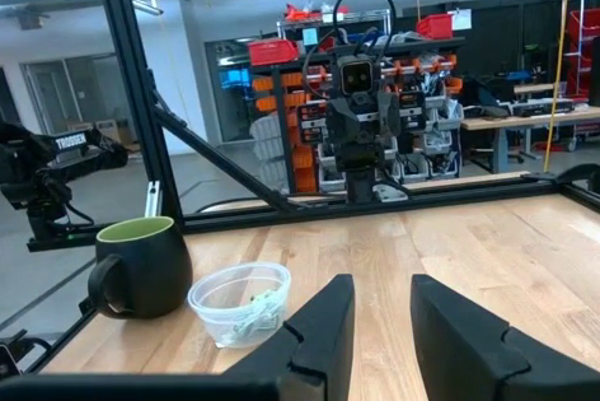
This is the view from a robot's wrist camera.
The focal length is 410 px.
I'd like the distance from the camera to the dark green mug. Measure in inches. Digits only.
17.6
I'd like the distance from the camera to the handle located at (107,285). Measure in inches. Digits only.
16.6
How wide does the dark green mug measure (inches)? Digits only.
4.1
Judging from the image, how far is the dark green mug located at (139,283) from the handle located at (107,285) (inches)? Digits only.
1.3
